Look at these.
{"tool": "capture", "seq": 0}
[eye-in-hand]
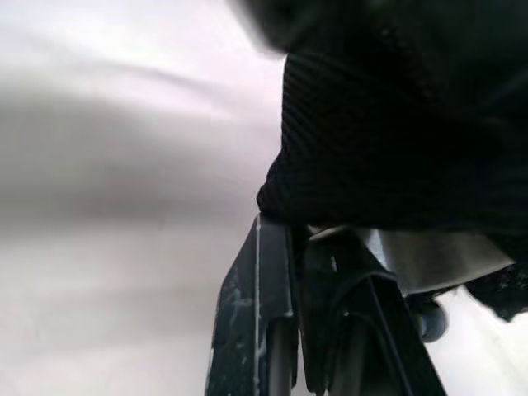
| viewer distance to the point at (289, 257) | 0.066 m |
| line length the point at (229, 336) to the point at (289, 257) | 0.019 m |
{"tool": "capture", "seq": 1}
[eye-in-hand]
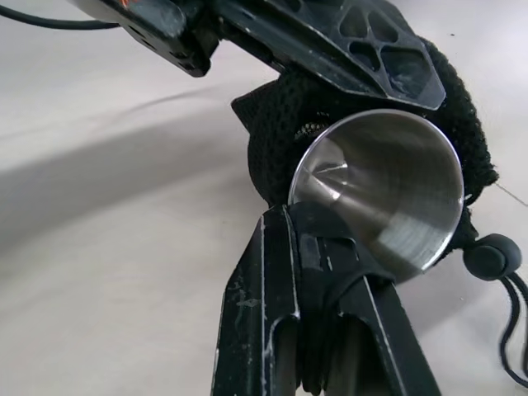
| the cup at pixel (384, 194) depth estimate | 0.127 m |
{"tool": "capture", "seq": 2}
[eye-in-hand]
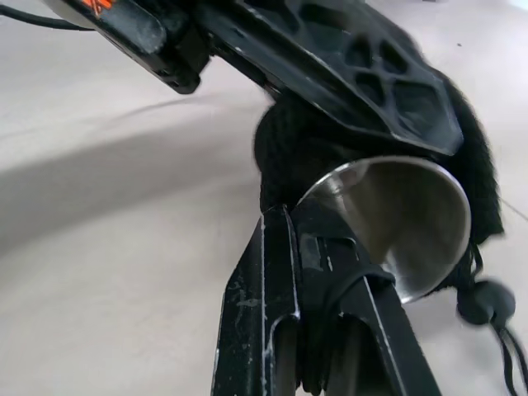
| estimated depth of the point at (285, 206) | 0.090 m |
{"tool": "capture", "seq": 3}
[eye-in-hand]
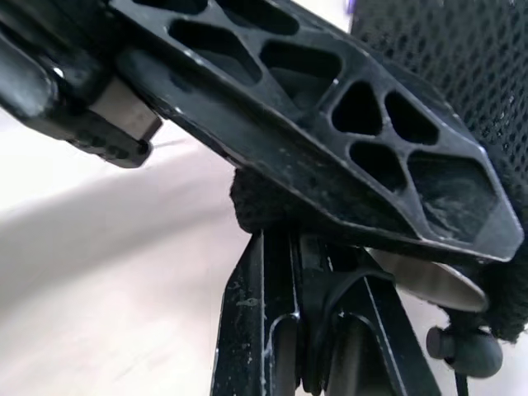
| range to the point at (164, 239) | 0.161 m |
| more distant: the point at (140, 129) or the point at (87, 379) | the point at (87, 379) |
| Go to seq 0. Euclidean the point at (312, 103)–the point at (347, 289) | 0.040 m |
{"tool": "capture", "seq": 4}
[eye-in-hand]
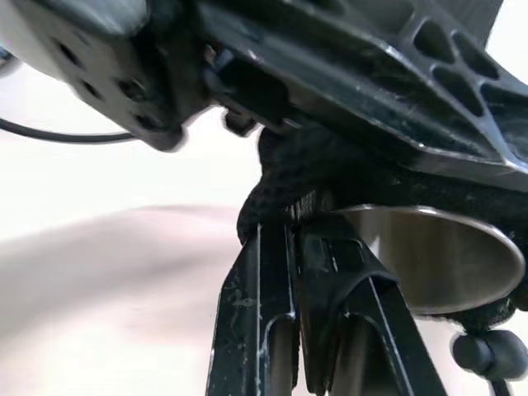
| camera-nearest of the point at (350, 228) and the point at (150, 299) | the point at (350, 228) |
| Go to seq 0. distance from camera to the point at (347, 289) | 0.062 m |
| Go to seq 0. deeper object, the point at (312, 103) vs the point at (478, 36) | the point at (312, 103) |
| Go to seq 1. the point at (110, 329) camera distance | 0.129 m |
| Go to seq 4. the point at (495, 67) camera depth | 0.069 m |
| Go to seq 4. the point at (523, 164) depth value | 0.061 m |
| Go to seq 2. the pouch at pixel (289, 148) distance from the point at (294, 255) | 0.034 m |
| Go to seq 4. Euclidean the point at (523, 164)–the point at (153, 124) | 0.081 m |
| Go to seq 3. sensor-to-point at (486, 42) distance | 0.076 m |
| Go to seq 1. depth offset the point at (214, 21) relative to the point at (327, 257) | 0.029 m |
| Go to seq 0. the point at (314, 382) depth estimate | 0.065 m |
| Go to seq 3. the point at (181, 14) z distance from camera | 0.054 m |
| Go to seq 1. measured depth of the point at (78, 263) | 0.150 m |
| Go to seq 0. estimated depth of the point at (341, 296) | 0.062 m |
